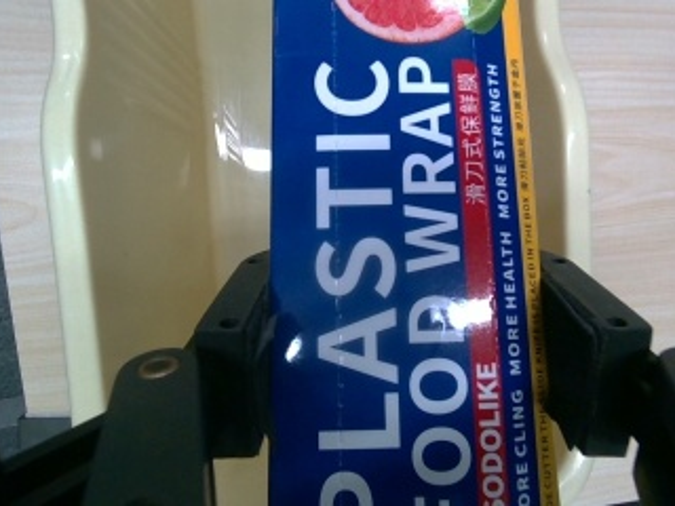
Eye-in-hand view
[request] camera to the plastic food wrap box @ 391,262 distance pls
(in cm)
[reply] Approx. 8.6 centimeters.
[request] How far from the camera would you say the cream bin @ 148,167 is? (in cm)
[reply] Approx. 19.2 centimeters.
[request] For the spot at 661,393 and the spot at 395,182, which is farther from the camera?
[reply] The spot at 395,182.
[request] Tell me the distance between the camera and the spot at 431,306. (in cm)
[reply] Approx. 8.5 centimeters.
